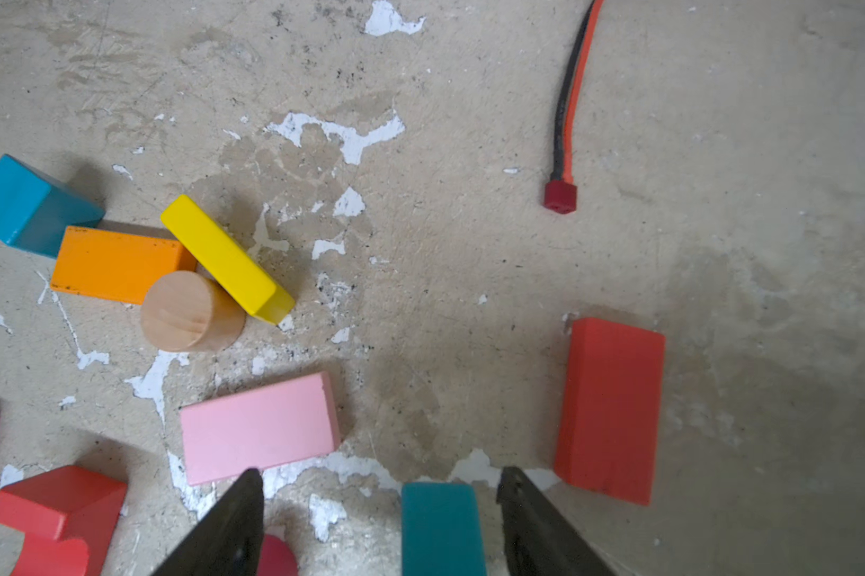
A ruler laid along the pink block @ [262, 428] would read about 6.3 cm.
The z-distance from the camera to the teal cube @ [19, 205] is 15.3 cm.
